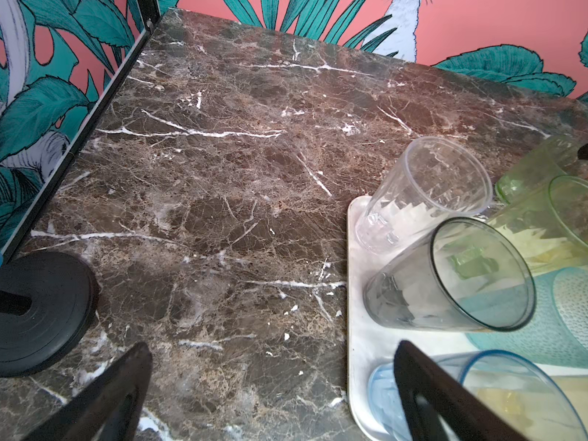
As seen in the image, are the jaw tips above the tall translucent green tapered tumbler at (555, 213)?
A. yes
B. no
B.
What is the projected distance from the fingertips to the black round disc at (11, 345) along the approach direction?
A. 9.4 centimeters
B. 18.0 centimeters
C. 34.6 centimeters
A.
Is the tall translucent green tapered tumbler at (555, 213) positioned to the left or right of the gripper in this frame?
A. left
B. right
B.
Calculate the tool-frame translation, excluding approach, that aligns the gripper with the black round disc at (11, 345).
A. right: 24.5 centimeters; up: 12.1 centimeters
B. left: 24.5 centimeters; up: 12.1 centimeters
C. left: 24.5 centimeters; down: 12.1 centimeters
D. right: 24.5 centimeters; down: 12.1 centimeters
C.
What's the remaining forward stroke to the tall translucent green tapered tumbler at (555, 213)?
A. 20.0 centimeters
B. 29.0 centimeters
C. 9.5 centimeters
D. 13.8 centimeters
D.
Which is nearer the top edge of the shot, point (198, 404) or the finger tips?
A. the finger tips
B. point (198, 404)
A.
